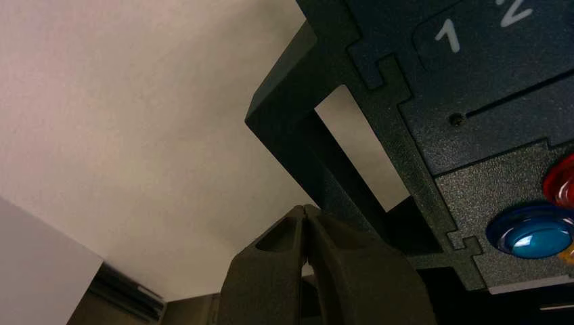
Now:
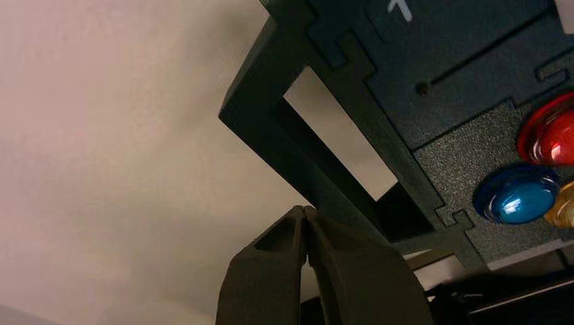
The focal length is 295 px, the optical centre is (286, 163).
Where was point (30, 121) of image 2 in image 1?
out of view
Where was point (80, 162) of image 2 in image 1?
[187, 14]
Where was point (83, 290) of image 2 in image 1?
[111, 201]
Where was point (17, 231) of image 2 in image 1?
[61, 103]
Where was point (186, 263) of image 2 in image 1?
[252, 191]
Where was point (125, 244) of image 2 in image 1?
[190, 150]
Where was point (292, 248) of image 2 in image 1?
on the gripper
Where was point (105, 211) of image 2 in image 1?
[187, 98]
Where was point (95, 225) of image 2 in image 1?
[165, 115]
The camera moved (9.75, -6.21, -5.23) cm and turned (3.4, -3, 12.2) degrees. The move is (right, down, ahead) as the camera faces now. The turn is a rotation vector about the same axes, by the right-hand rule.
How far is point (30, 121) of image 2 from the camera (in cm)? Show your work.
In image 1: out of view, so can't triangulate
Estimated depth: about 20.3 cm
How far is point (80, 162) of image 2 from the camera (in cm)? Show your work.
In image 1: (187, 14)
Lens distortion: small
Corrected for the turn = (187, 14) rotated by (-3.4, 3, -12.2) degrees = (180, 59)
Disparity in y = 59 - 162 = -103 px
Pixels from centre = 59 - 163 = -104 px
Depth = (focal length * move down - pixels from centre * move ahead) / disparity = (295 * (-6.21) - (-104) * (-5.23)) / (-103) = (-1831.95 - 543.92) / (-103) = -2375.87 / (-103) = 23.1 cm
